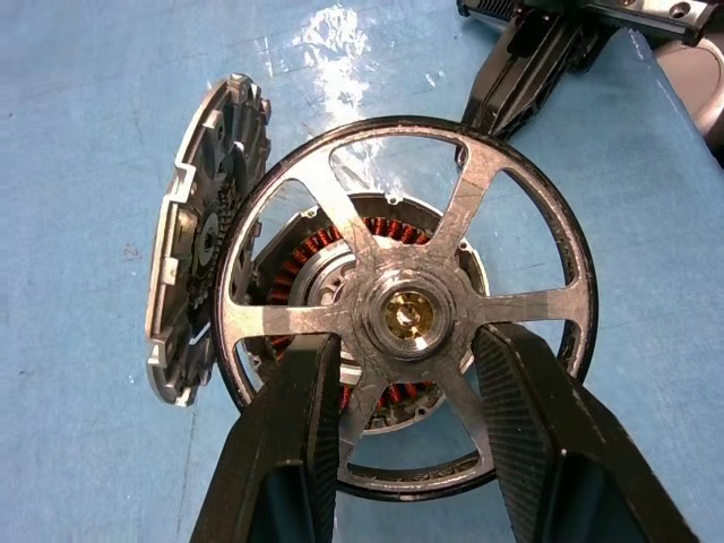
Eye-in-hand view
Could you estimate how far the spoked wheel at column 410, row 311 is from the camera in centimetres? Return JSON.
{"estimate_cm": 8.9}
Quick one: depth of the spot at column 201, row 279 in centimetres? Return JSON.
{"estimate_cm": 11.2}
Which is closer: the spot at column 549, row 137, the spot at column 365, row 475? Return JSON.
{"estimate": "spot at column 365, row 475"}
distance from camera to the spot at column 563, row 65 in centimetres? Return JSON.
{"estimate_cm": 20.1}
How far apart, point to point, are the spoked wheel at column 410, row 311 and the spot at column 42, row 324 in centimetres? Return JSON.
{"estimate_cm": 20.4}
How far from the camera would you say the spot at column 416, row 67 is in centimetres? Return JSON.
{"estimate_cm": 22.9}
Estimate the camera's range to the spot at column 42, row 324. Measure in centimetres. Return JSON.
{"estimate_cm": 21.1}
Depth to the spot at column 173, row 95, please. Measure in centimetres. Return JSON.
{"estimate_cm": 24.2}
